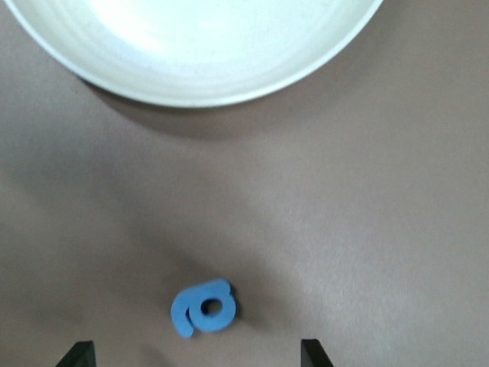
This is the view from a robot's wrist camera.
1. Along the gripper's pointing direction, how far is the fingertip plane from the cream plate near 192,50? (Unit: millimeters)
26 mm.
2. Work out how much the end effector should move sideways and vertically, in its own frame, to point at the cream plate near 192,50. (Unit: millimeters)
4 mm left; 141 mm up.
